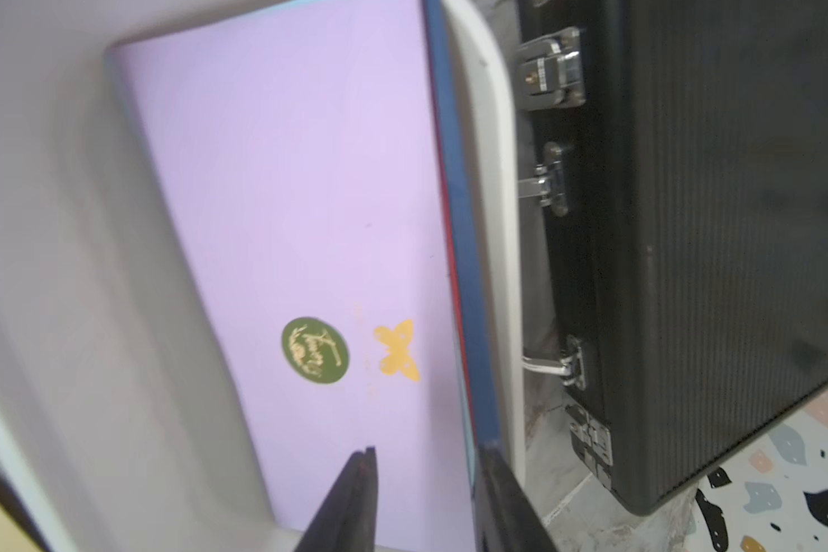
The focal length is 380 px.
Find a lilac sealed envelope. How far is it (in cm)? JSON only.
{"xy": [291, 182], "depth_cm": 12.6}
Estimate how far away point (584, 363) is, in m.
0.218
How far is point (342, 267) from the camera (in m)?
0.134
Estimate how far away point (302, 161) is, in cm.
12.3
